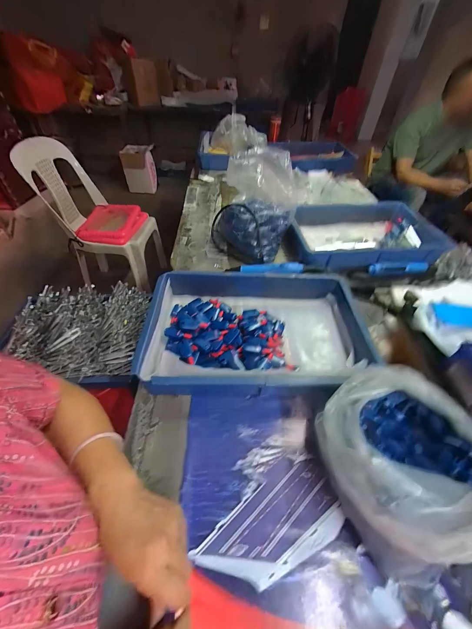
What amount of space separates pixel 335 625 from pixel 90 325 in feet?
2.30

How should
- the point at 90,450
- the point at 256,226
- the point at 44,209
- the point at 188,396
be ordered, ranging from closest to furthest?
the point at 90,450 < the point at 188,396 < the point at 256,226 < the point at 44,209

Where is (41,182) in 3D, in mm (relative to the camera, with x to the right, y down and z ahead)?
(-896, -608, 1157)

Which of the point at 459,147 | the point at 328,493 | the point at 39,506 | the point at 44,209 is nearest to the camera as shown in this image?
the point at 39,506

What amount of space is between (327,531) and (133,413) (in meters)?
0.34

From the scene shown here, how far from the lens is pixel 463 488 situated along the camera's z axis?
0.26 metres

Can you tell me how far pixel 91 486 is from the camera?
28.3cm

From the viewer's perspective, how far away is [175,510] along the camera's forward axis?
0.938 feet

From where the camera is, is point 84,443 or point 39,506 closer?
point 39,506

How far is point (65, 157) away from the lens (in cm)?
123.3

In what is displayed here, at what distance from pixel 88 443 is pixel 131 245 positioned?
45.43 inches

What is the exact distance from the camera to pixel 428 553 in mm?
241

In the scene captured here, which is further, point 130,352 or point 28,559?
point 130,352

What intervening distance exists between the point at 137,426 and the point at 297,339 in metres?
0.35

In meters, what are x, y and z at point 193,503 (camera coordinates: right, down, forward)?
(-0.060, 0.266, 0.355)

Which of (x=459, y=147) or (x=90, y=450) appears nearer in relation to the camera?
(x=90, y=450)

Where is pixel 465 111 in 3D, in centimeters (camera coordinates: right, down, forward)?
(119.9, -106.0, 131.4)

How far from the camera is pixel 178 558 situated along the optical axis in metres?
0.26

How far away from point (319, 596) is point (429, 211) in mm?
1951

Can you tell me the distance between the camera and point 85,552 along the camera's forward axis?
0.24 metres

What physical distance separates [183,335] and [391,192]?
5.209ft

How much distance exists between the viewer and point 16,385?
11.27 inches

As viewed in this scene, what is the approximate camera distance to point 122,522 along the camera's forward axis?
0.26 metres
